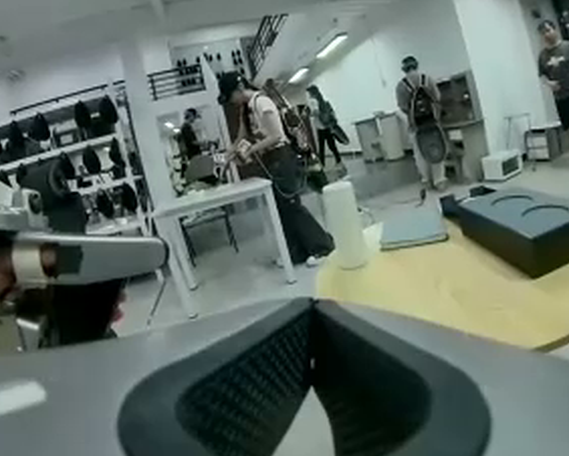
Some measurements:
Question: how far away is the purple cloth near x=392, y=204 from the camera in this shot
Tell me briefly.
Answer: There isn't a purple cloth in this view.

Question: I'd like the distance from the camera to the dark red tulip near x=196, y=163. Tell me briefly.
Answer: I can't tell, because I don't see any dark red tulip.

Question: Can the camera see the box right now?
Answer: Yes

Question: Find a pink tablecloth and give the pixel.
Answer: I can't find the pink tablecloth in this picture.

